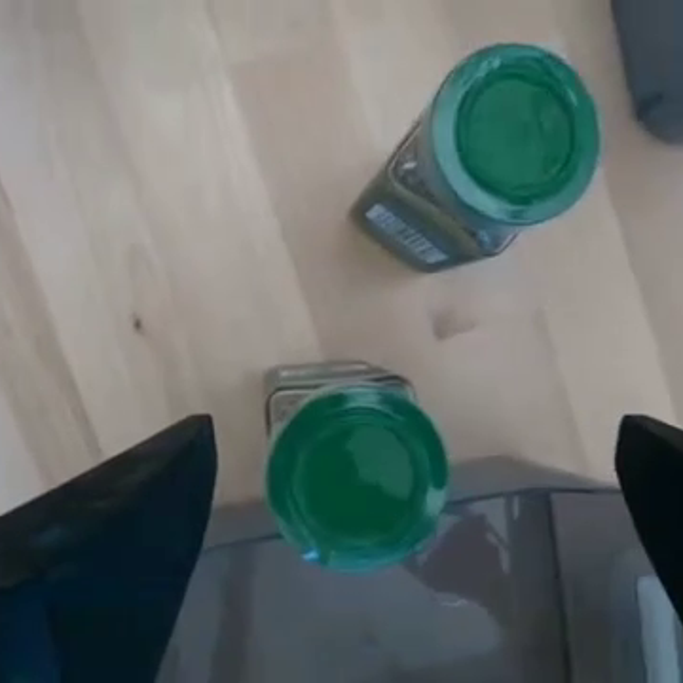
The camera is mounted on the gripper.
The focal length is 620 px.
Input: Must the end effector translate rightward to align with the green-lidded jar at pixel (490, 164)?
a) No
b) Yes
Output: b
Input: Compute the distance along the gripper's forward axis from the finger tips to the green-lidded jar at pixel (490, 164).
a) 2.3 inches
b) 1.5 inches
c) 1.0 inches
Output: a
